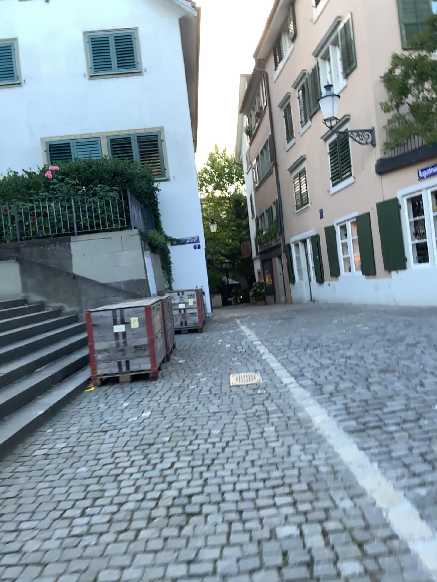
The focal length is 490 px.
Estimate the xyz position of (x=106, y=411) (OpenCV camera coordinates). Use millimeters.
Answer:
(-1068, 1228, 4699)

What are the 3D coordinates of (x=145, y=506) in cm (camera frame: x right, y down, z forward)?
(-41, 126, 275)

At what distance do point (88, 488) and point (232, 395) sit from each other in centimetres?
209

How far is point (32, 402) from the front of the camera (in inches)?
185

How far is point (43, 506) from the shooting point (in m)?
2.85

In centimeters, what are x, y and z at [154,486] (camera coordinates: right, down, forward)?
(-39, 125, 301)

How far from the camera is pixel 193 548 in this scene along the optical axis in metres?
2.30

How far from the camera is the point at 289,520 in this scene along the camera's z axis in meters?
2.47

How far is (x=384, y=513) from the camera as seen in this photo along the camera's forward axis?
95.4 inches

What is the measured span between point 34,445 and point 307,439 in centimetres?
216

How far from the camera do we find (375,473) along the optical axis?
2.88 metres

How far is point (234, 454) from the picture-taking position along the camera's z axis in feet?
11.2

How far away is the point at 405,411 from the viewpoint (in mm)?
3846

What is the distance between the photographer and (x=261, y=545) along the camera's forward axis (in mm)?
2271
